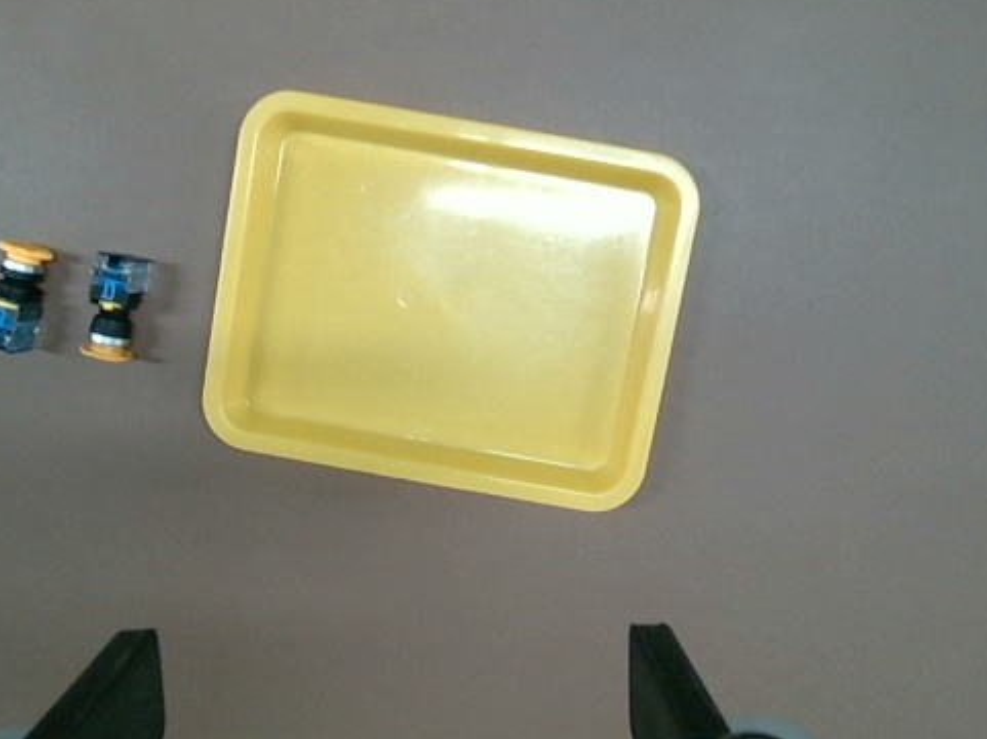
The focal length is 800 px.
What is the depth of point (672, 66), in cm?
57.5
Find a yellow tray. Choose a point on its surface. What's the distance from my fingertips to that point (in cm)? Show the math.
Where the fingertips would meet: pixel (395, 639), depth ≈ 16.4 cm
Yellow tray: pixel (444, 308), depth ≈ 60.2 cm
Forward = object depth - fingertip depth = 60.2 - 16.4 = 43.8 cm
Right of the fingertips ≈ 0.8 cm
Down from the fingertips ≈ -9.1 cm
Total distance = √(forward² + right² + down²) = √(43.8² + 0.8² + (-9.1)²) = 44.7 cm
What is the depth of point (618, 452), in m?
0.599
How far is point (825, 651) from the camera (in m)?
0.617
